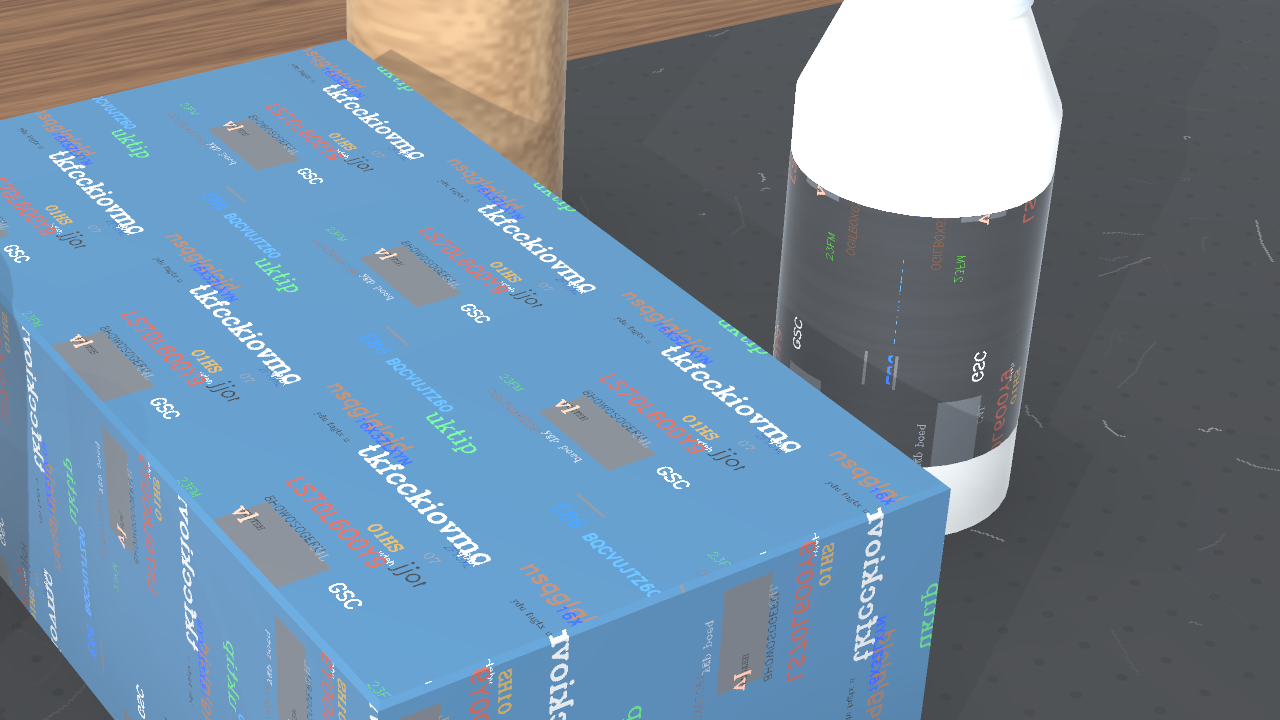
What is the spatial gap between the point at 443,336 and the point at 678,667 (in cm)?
7.0

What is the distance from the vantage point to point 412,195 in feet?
1.370

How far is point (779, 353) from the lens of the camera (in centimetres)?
44.6

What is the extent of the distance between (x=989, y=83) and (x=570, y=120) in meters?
0.185

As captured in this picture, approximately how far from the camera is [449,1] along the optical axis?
48.1 cm

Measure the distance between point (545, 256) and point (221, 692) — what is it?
3.56 inches

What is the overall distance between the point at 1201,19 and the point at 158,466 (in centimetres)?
37.0

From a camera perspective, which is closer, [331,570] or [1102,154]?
[331,570]

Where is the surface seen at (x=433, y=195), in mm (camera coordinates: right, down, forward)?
(-33, -27, 418)

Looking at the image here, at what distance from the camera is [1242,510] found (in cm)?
45.8

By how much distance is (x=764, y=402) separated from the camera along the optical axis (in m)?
0.369

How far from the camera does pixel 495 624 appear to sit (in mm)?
322

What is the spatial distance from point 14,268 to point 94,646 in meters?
0.059

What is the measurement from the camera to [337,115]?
441 mm

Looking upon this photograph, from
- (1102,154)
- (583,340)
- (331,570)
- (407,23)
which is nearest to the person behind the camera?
(331,570)

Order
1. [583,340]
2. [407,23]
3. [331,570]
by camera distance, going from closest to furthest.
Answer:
[331,570], [583,340], [407,23]

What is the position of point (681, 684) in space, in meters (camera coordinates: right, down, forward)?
(0.005, 0.043, 0.339)

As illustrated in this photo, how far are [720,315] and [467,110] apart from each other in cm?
6.4

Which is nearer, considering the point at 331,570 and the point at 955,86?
the point at 331,570

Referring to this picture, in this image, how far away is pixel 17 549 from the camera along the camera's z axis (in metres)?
0.412

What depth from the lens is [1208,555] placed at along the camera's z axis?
44.6 centimetres

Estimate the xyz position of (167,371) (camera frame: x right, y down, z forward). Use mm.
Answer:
(-68, 2, 369)

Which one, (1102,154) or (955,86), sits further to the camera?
(1102,154)
